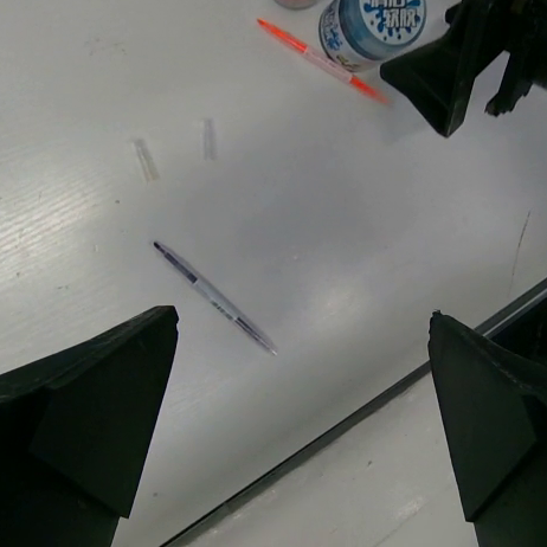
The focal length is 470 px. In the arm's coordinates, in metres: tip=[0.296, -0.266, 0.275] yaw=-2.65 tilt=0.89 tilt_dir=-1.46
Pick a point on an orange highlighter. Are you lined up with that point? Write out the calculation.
Orange highlighter: pixel (325, 63)
Where the gripper would land if it went straight down: (183, 265)
Error right in the image ~ 0.120 m
Error up in the image ~ 0.176 m
Image right, in the arm's axes = (cos(yaw), sin(yaw)) = (cos(-2.65), sin(-2.65)) = (-0.882, -0.472)
Image up, in the arm's axes = (-sin(yaw), cos(yaw)) = (0.472, -0.882)
Move = error right * image right + error up * image up = 0.120 * (-0.882, -0.472) + 0.176 * (0.472, -0.882) = (-0.023, -0.212) m
Goal = tip + move = (0.296, -0.266) + (-0.023, -0.212) = (0.273, -0.478) m
Distance to move = sqrt((-0.023)**2 + (-0.212)**2) = 0.213 m
Lined up (within 0.02 m)? 0.213 >= 0.02, so no
